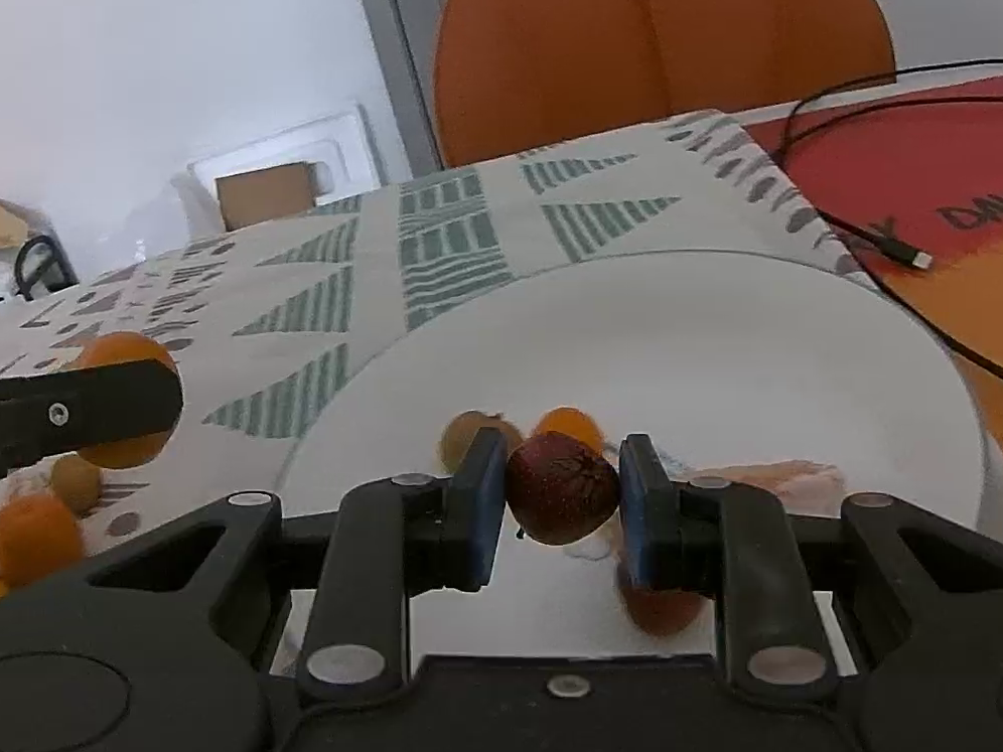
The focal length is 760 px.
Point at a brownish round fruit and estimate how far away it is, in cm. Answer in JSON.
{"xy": [560, 486], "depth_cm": 11.8}
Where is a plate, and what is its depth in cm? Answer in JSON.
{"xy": [739, 359], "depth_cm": 26.1}
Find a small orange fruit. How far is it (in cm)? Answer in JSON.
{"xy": [34, 537], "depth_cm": 22.7}
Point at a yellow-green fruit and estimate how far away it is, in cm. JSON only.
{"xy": [74, 477], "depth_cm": 27.6}
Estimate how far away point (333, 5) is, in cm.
158.5
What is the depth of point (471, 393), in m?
0.271
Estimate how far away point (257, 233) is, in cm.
52.5
